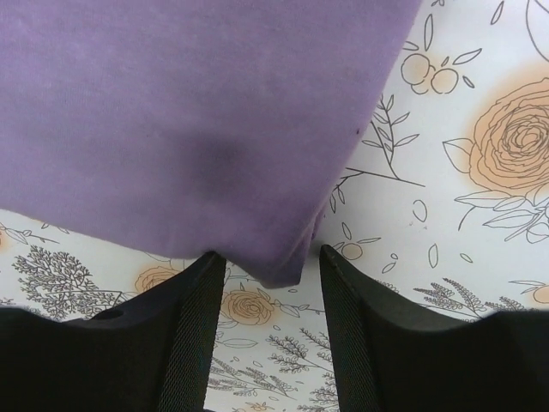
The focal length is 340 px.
Prompt: Could you tell me how far to the left or right the purple cloth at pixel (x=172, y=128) is from the fingers (inches)? Use a full sentence.
Response: To line the gripper up with the purple cloth, it needs to move 1.4 in left.

Prompt: How far does the hand need to go straight ahead to be even with the purple cloth (inches)? Use a full sentence.
Response: The approach depth from the fingertips to the purple cloth is about 0.7 in.

